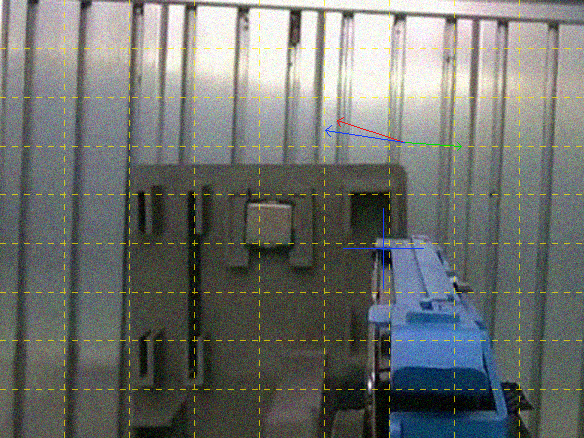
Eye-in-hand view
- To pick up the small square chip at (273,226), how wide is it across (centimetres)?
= 3.4
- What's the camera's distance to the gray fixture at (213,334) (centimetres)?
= 48.7
